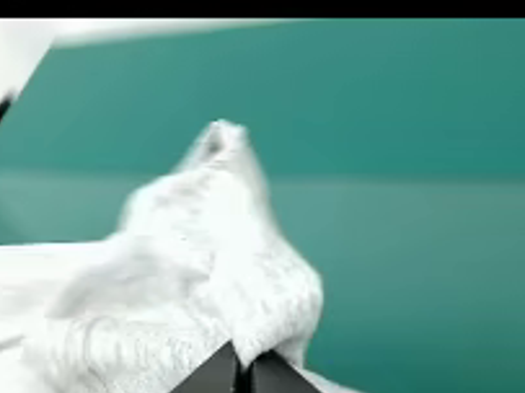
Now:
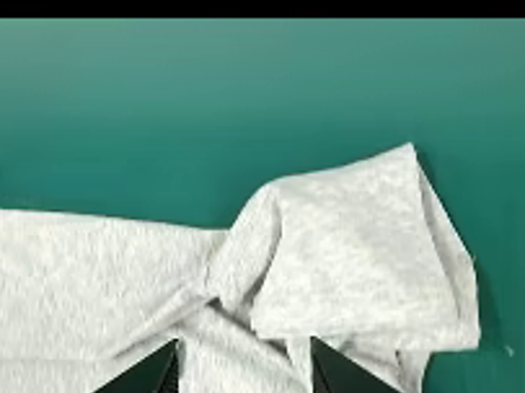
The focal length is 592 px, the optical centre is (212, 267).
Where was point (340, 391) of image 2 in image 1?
on the gripper
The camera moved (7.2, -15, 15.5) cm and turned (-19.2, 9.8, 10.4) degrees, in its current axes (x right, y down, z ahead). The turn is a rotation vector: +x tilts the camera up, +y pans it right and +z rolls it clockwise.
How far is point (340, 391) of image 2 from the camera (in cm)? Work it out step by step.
In image 1: it moves with the camera, so can't triangulate
Depth ≈ 14.5 cm
